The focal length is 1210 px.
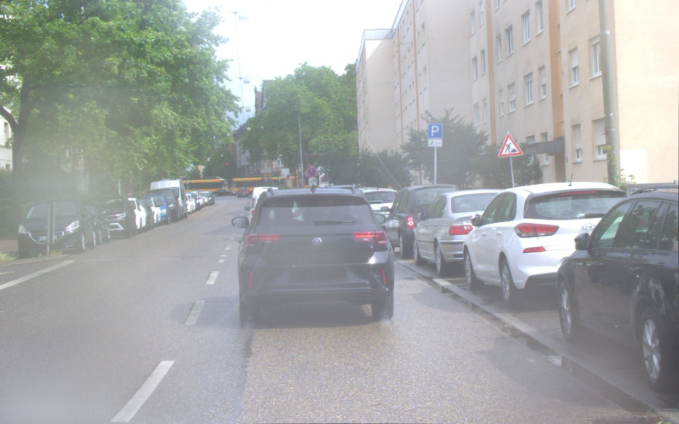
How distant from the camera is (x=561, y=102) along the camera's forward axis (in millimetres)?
48812

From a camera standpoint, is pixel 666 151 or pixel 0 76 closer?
pixel 666 151

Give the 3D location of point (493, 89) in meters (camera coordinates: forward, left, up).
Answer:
(69.12, -8.92, 6.69)

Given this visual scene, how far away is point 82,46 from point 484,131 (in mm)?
23500

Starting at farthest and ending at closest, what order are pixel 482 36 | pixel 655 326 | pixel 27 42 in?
pixel 482 36, pixel 27 42, pixel 655 326

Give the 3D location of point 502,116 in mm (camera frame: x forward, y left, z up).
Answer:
(66885, -9118, 5005)

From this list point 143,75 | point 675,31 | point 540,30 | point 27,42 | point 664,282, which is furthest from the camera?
point 540,30

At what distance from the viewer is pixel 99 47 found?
44755mm

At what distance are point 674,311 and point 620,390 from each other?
1248mm

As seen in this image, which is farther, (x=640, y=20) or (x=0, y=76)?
(x=0, y=76)

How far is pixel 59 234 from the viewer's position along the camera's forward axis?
103 ft

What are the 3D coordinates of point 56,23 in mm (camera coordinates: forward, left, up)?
(44397, 10287, 6725)

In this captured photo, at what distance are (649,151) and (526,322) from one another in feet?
82.2

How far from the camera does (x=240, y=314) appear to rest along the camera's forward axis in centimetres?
1284

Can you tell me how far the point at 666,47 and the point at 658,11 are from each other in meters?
1.11

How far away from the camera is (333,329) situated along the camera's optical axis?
13084 millimetres

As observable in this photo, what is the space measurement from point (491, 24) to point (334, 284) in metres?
58.9

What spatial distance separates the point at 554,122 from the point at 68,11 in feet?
66.4

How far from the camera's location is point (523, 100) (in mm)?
60073

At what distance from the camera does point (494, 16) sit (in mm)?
67476

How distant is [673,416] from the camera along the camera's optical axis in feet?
26.6

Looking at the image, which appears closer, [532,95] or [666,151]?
[666,151]

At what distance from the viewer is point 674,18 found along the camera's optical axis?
3766 centimetres
